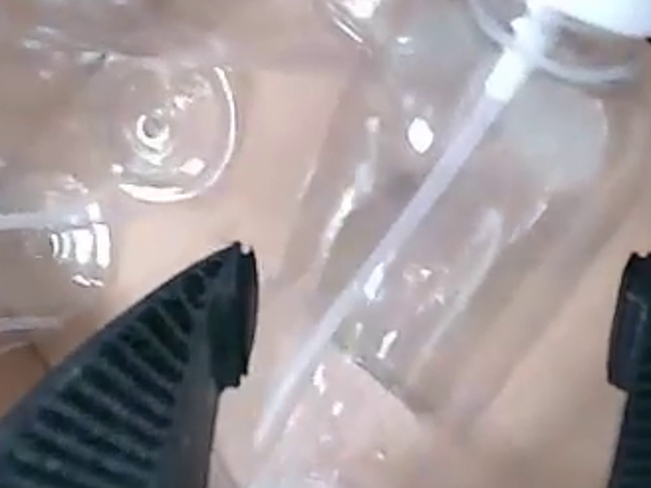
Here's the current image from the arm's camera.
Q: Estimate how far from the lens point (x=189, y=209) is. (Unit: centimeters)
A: 20 cm
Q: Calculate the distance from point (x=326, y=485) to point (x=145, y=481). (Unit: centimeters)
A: 11 cm
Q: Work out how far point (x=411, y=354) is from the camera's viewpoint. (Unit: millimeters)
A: 182 mm
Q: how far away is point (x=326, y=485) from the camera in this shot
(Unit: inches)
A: 8 in
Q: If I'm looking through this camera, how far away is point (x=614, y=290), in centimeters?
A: 16 cm
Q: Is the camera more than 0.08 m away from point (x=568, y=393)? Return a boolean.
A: true
